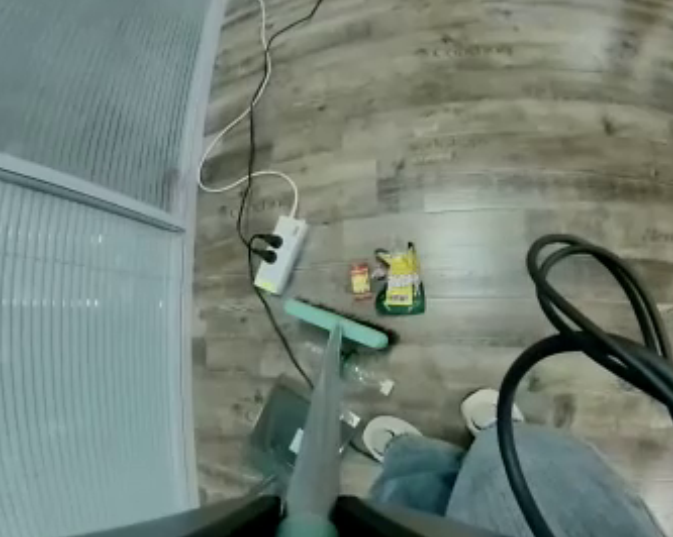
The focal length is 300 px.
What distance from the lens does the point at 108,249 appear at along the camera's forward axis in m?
0.72

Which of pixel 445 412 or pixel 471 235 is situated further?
pixel 471 235

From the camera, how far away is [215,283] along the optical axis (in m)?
0.93

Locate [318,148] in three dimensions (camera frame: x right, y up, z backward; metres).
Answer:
(-0.049, 0.348, -0.899)

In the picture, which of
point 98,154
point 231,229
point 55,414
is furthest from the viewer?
point 231,229

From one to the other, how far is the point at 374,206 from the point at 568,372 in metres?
0.60

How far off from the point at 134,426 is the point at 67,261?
48.8 centimetres

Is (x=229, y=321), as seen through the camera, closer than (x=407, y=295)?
No

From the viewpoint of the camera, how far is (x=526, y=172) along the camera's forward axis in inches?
27.53

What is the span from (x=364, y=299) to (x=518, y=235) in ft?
1.29

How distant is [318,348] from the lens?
0.77 m

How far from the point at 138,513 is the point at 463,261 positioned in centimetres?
113.6

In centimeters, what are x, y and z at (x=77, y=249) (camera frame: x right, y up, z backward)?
(-63.3, 8.6, -63.2)

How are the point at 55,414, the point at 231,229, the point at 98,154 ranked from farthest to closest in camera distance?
the point at 231,229
the point at 98,154
the point at 55,414

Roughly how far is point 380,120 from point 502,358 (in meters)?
0.69

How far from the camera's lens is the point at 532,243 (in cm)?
66.1

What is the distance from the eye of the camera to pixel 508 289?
65.6 cm

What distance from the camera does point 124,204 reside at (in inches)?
29.37

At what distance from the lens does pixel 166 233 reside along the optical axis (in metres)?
0.93

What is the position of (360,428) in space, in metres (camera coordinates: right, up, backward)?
(0.066, -0.393, -0.686)

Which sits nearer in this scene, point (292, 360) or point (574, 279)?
point (574, 279)

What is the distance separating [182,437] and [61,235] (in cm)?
69.9

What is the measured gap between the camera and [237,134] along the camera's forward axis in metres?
1.02
